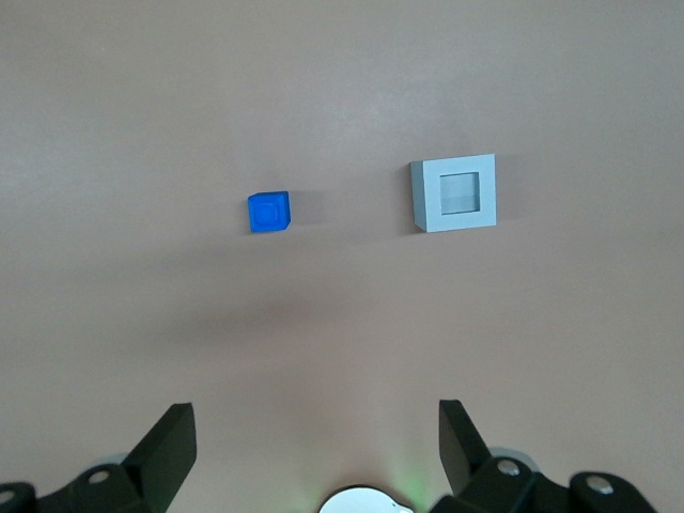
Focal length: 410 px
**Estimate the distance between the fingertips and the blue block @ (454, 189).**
~431 mm.

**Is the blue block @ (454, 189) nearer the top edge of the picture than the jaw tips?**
Yes.

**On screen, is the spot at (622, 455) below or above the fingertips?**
Below.

